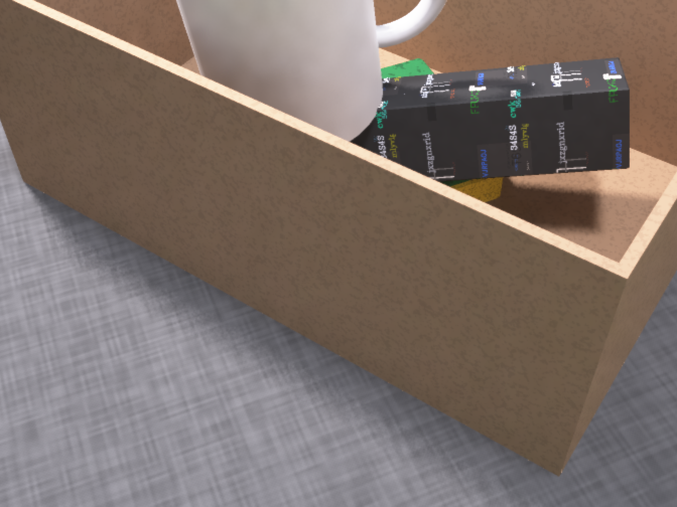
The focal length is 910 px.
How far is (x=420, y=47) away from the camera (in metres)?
0.52

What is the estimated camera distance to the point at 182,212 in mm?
393

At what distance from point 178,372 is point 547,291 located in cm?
17.3

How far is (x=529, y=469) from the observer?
0.35 metres

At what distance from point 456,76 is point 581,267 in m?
0.18

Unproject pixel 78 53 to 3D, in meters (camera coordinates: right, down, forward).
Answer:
(-0.102, -0.079, 0.361)

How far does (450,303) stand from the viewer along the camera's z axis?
0.32 m

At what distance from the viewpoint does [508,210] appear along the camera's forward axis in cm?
44.6

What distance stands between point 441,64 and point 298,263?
205 millimetres

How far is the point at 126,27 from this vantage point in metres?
0.48

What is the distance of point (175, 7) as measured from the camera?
50.3 cm

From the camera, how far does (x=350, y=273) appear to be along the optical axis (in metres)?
0.35

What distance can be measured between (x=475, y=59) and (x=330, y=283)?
20.1 centimetres

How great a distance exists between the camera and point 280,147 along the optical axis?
1.056 ft

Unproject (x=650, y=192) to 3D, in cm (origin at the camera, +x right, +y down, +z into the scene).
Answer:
(15.8, -3.1, 45.4)

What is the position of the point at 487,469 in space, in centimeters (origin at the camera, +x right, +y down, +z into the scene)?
(5.9, 8.5, 35.5)
